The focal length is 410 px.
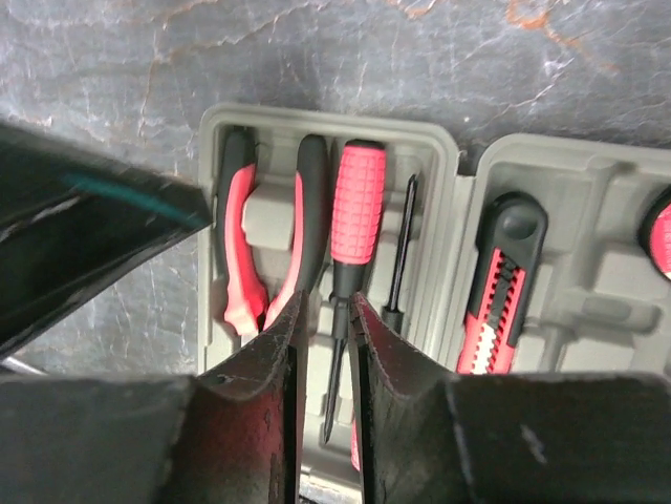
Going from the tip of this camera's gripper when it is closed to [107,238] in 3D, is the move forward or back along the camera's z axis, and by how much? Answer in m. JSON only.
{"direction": "back", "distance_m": 0.036}

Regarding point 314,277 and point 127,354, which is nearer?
point 314,277

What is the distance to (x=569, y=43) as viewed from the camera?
0.169 m

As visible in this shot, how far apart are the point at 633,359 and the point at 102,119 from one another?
30.6cm

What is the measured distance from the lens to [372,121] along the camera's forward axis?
0.573 feet

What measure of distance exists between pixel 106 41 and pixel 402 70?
0.166 meters

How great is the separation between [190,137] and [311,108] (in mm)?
73

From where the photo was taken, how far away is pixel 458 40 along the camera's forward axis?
17.9 cm

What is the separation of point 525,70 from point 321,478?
235mm

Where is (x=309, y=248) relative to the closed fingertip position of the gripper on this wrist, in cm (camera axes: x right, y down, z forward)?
(-0.9, -2.0, 4.9)

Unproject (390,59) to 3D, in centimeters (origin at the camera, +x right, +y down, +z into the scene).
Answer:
(2.6, -9.0, 18.9)

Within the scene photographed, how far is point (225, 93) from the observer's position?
216 millimetres

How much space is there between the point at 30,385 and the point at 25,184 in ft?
0.278

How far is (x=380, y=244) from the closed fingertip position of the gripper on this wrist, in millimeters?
55

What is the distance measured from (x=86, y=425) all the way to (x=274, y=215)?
0.174m

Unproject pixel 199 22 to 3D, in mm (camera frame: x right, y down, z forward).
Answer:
(-69, -119, 209)

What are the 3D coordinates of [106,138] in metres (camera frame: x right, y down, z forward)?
(-0.136, -0.069, 0.243)

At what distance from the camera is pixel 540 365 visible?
0.192m

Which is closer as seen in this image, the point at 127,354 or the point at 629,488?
the point at 629,488

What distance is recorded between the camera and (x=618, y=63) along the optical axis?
6.53 inches

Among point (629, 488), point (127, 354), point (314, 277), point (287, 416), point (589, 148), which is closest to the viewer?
point (629, 488)

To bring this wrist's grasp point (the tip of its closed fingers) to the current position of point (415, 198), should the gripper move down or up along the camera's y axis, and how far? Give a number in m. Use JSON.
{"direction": "up", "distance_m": 0.043}

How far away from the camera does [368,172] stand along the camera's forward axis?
18.1cm

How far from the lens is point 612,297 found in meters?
0.177

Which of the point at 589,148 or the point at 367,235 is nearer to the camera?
the point at 589,148

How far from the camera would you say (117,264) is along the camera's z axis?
11.7cm

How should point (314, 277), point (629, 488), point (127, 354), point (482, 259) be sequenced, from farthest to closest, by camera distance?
point (127, 354) > point (314, 277) > point (482, 259) > point (629, 488)
